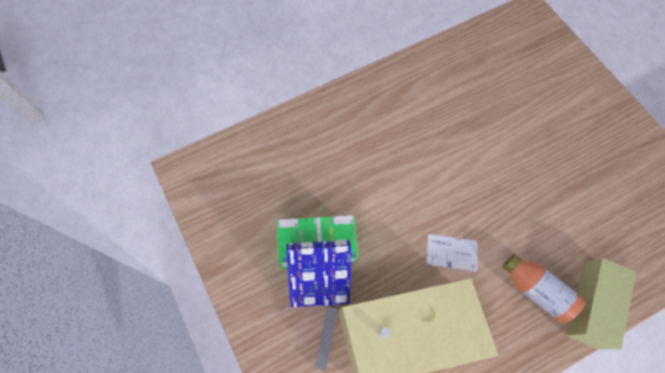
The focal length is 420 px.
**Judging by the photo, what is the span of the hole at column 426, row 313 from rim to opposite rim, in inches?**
approximately 1.0 inches

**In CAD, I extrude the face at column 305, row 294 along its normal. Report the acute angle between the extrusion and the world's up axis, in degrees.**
approximately 50 deg

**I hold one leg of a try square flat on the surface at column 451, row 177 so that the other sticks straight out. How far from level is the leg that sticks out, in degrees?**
approximately 90 deg

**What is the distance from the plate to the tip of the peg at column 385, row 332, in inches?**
approximately 0.8 inches

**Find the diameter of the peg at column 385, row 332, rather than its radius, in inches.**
approximately 0.5 inches

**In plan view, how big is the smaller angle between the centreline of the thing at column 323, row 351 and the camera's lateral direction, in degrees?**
approximately 80 deg

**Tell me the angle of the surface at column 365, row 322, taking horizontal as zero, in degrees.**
approximately 0 deg

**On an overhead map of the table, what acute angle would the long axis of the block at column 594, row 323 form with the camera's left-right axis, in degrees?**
approximately 67 deg

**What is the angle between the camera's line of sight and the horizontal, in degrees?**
approximately 68 deg

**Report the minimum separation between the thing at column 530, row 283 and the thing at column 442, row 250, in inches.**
approximately 1.5 inches

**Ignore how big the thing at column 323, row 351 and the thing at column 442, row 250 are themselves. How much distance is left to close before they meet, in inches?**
approximately 7.0 inches

